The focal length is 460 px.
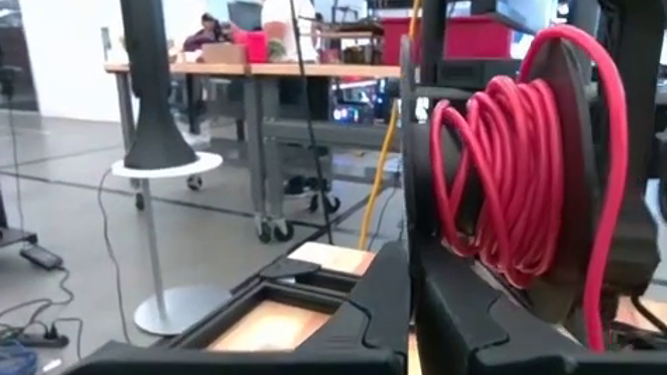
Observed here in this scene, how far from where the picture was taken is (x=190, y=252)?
2.53m

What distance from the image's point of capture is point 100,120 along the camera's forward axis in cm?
541.4

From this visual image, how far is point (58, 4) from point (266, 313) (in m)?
5.61

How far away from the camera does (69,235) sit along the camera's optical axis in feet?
9.06

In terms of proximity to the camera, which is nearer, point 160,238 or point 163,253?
point 163,253

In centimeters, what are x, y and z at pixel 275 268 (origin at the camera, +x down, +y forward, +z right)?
(10.8, 61.3, -7.6)

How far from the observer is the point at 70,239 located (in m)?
2.69

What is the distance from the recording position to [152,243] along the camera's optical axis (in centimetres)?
185.2

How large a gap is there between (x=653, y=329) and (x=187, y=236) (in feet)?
8.40

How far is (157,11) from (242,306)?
4.669 feet

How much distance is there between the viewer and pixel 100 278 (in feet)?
7.33

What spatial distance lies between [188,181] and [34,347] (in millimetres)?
2145

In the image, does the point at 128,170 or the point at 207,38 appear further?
the point at 207,38

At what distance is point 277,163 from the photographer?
2.57 meters

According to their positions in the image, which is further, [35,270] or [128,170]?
[35,270]

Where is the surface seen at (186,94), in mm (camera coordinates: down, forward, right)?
(-697, 3492, -1101)

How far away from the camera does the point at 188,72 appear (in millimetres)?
2608
